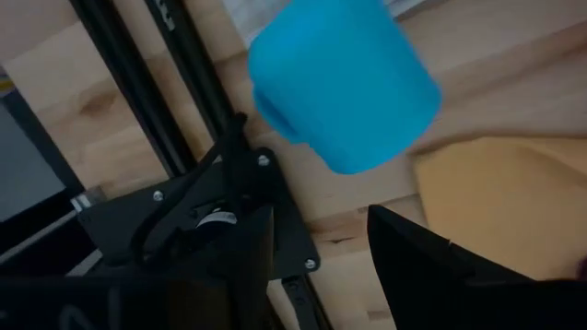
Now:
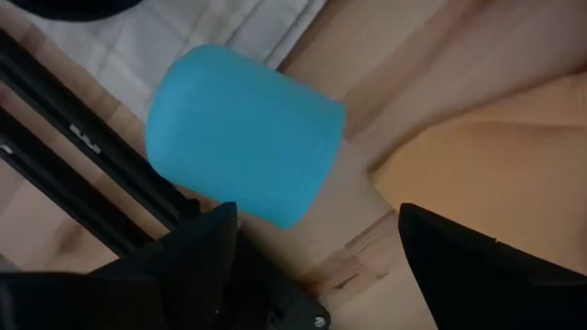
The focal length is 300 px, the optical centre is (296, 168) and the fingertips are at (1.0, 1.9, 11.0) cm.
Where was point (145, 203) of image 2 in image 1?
[197, 97]
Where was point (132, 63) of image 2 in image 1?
out of view
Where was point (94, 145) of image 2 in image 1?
[169, 18]
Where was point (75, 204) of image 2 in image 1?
[126, 71]
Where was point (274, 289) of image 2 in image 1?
[282, 223]
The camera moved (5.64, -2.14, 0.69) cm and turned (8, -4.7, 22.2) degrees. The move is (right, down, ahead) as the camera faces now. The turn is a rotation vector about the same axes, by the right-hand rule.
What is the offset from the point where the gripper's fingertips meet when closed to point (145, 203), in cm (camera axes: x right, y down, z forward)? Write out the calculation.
In image 1: (197, 97)
Lens distortion: small
Corrected for the turn = (197, 97) rotated by (-8, 4.7, -22.2) degrees = (214, 176)
Parallax in x = 214 − 145 = 69 px
Pixels from centre = 214 − 296 = -82 px
Depth = (focal length × move right − pixels from centre × move ahead) / parallax = (300 × 5.64 − (-82) × 0.69) / 69 = (1692 − (-56.58)) / 69 = 1748.58 / 69 = 25.3 cm
Right of the camera ≈ -12.9 cm
Down from the camera ≈ 2.9 cm
From the fingertips = (right, down, depth) − fingertips = (-12.9, 2.9, 25.3) − (1.0, 1.9, 11.0) = (-13.9, 1.0, 14.3) cm
Between the fingers? no
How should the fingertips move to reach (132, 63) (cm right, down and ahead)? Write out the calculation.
In image 1: out of view, so can't triangulate
Depth ≈ 21.7 cm
Right of the camera ≈ -12.1 cm
Down from the camera ≈ -7.7 cm
From the fingertips = (right, down, depth) − fingertips = (-12.1, -7.7, 21.7) − (1.0, 1.9, 11.0) = (-13.1, -9.6, 10.7) cm
Between the fingers? no
